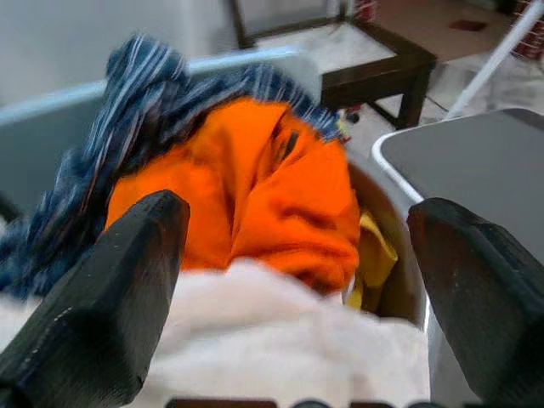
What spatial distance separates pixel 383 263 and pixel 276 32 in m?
0.842

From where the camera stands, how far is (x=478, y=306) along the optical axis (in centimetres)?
7.1

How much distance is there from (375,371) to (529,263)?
103mm

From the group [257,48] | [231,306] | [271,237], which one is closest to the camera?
[231,306]

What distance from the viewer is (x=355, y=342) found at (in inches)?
5.98

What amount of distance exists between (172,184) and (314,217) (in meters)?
0.096

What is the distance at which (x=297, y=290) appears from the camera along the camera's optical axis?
158mm

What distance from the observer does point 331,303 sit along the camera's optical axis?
163mm

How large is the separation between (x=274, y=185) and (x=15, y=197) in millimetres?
328

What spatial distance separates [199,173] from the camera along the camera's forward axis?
237 millimetres

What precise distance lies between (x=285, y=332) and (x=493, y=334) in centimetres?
9.2

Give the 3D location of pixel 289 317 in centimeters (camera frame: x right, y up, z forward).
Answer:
(0.7, -5.2, 15.1)

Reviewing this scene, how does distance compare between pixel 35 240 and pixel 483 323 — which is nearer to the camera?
pixel 483 323

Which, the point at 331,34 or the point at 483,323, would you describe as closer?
the point at 483,323

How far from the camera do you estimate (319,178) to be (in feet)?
0.706

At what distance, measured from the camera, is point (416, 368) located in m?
0.151

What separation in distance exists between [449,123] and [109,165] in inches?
23.76

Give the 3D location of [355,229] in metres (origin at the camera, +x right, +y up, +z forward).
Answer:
(0.053, -0.019, 0.220)

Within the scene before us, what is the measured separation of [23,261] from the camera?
0.226 metres

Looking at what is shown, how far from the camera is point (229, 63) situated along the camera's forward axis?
35.7cm

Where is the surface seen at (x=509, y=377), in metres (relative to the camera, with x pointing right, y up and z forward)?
(0.045, -0.034, 0.065)

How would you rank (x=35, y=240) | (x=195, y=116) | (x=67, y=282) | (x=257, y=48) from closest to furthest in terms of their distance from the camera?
(x=67, y=282), (x=35, y=240), (x=195, y=116), (x=257, y=48)
